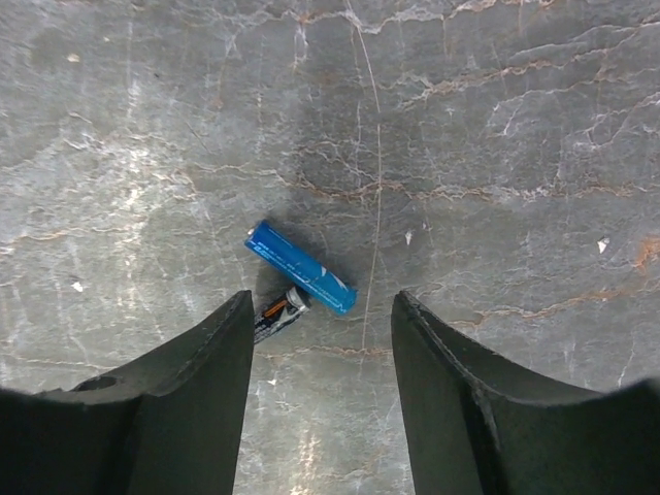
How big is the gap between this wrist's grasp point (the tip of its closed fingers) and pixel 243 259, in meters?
0.03

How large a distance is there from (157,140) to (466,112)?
10.1 cm

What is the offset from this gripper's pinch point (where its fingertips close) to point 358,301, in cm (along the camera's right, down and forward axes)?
(1.3, 0.3, 1.5)

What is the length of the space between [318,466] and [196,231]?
0.11 meters

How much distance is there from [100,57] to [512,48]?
0.421 ft

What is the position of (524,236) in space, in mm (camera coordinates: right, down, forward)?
(70, -4, 161)

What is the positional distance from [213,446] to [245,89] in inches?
4.06

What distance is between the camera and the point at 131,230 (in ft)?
0.50

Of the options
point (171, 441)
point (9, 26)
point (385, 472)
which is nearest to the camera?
point (171, 441)

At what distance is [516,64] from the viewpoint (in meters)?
0.14

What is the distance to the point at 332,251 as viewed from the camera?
158 mm

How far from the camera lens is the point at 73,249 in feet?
0.50

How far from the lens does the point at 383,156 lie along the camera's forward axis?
0.489ft

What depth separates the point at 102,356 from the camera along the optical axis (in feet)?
0.54

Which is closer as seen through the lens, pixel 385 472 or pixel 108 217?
pixel 108 217

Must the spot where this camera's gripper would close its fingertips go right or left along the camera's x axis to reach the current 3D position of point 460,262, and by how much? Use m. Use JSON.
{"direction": "right", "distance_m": 0.050}

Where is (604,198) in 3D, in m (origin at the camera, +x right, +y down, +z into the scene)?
(0.098, -0.017, 0.158)

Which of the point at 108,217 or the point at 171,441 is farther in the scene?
the point at 108,217

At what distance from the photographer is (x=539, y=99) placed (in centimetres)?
14.6

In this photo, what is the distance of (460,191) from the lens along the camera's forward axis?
0.15 m

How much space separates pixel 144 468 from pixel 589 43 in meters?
0.17

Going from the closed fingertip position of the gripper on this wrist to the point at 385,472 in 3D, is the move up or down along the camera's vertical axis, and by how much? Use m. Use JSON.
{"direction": "down", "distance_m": 0.079}

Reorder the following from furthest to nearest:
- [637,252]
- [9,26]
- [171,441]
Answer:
[637,252], [9,26], [171,441]

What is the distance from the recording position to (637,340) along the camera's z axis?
176mm

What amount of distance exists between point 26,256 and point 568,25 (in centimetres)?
19.5

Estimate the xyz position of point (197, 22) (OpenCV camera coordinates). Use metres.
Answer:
(-0.040, -0.068, 0.134)
